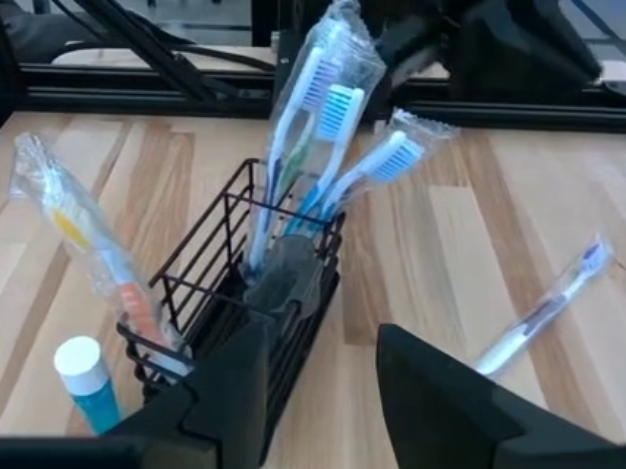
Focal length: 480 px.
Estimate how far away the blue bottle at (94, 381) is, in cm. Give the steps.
True size ≈ 2.0 cm
Edge pixels: (71, 394), (108, 374)
Size in pixels = √((108 − 71)² + (394 − 374)²) = 42 px
Depth = focal length × true size ÷ size in pixels = 480 × 2.0 ÷ 42 = 22.9 cm
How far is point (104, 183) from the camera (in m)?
0.451
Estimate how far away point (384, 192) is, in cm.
44.9
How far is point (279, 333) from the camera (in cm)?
23.6
